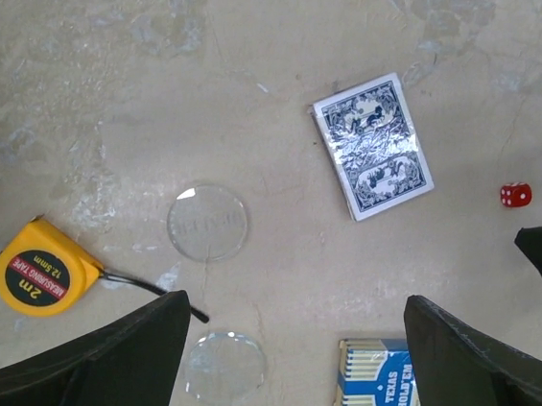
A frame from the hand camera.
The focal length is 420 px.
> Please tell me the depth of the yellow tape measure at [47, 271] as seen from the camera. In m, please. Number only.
0.278
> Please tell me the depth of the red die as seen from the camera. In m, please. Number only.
0.328
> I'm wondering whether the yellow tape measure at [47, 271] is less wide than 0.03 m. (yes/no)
no
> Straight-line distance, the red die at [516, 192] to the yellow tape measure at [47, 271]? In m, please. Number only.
0.350
